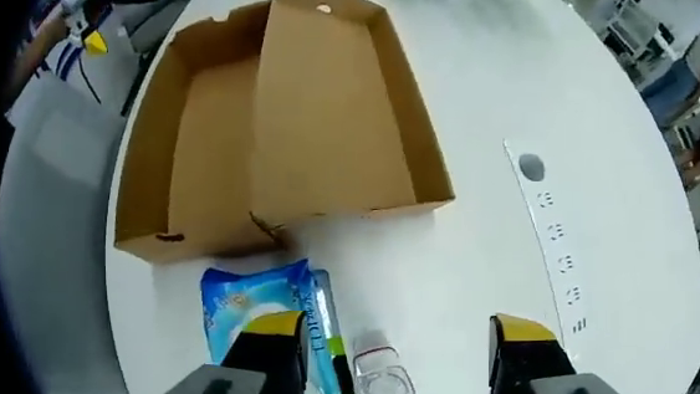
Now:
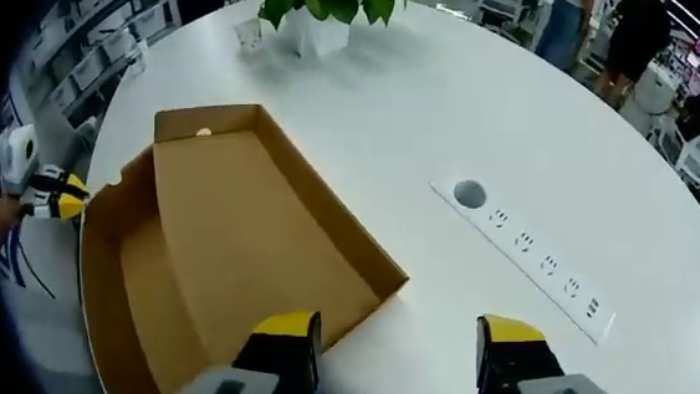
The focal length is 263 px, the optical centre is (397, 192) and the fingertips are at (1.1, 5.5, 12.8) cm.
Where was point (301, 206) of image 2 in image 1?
[388, 104]
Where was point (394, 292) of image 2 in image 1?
[433, 203]
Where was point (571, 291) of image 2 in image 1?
[571, 298]
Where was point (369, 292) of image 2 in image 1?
[411, 193]
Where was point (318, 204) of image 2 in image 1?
[405, 108]
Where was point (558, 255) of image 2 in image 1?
[577, 261]
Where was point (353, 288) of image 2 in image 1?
[401, 185]
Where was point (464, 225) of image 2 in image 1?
[515, 189]
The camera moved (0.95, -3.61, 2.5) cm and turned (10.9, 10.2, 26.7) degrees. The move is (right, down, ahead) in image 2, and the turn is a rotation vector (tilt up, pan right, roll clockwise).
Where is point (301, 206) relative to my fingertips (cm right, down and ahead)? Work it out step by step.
Match in image 1: (388, 104)
Lens distortion: too large to triangulate
Depth by eye ≈ 26.5 cm
Right of the camera ≈ -10.2 cm
Down from the camera ≈ 1.5 cm
From the fingertips = (right, down, depth) - fingertips = (-10.2, 1.5, 26.5) - (1.1, 5.5, 12.8) = (-11.3, -4.0, 13.7) cm
Is that point where the fingertips would close? no
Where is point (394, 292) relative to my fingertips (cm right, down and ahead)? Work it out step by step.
Match in image 1: (433, 203)
Lens distortion: too large to triangulate
Depth by eye ≈ 20.7 cm
Right of the camera ≈ -0.3 cm
Down from the camera ≈ 8.3 cm
From the fingertips = (right, down, depth) - fingertips = (-0.3, 8.3, 20.7) - (1.1, 5.5, 12.8) = (-1.4, 2.8, 7.9) cm
Is that point where the fingertips would close? no
